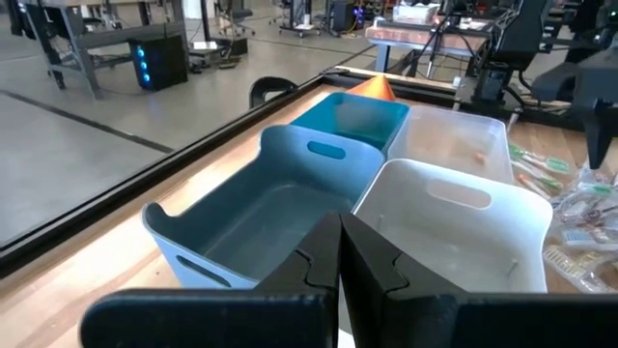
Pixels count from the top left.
Question: How far sideways must you move the gripper to be aligned with the blue bin at (226, 242)?
Answer: That's 9.4 cm left.

Question: In the direction the gripper is pointing, how far off is the white bin at (462, 220)?
Answer: Still 17.2 cm.

Question: Please estimate how far the blue bin at (226, 242) lies ahead of the gripper tips along its pointing axis.
Answer: 17.2 cm from the fingertips.

Question: Which vertical adjustment, up or down in the camera picture, aims the jaws straight at the blue bin at (226, 242)?
Answer: The answer is down.

Question: gripper to the white bin at (462, 220): go left or go right?
Answer: Easy: right.

